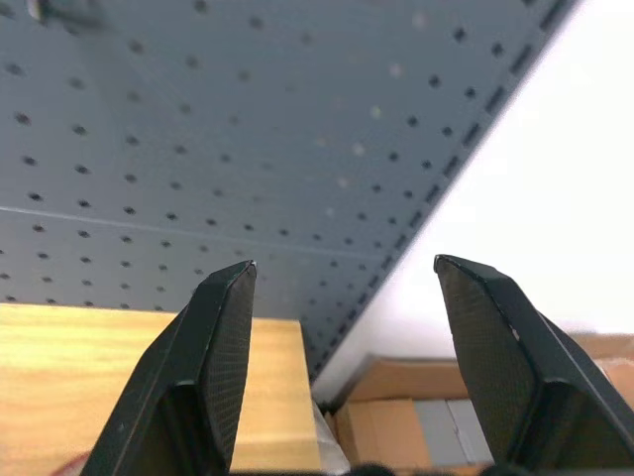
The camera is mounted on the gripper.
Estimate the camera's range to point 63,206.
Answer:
23.0 centimetres
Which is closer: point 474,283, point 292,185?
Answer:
Point 474,283
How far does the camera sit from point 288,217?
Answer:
25.4 centimetres
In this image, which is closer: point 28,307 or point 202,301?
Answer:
Point 202,301
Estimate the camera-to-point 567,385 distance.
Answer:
6.2 centimetres
